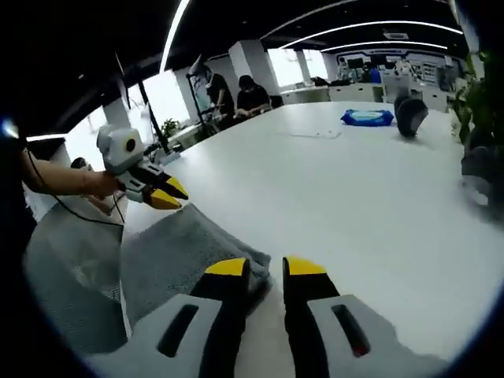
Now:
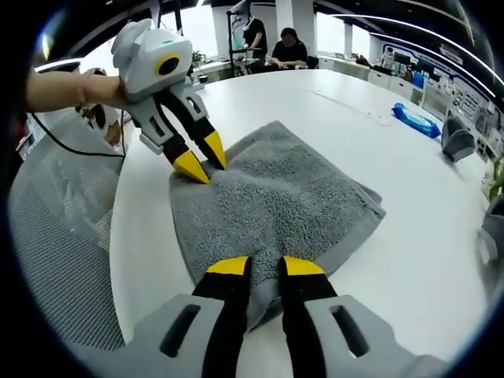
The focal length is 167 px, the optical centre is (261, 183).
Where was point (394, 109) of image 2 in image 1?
[343, 118]
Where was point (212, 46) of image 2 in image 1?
[182, 111]
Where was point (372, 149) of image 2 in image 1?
[318, 163]
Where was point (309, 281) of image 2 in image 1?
on the gripper
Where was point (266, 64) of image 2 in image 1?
[235, 116]
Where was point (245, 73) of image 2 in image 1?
[217, 131]
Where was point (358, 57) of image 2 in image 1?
[316, 80]
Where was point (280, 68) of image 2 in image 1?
[247, 117]
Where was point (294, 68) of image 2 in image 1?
[259, 113]
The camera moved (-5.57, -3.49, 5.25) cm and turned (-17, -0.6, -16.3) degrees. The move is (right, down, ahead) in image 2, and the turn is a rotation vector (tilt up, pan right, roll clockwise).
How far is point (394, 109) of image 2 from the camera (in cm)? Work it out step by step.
Same point in image 1: (343, 118)
Lens distortion: too large to triangulate
Depth by eye ≈ 34.4 cm
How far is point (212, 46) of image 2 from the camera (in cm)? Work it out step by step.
Same point in image 1: (182, 111)
Lens distortion: too large to triangulate
Depth by eye ≈ 318.9 cm
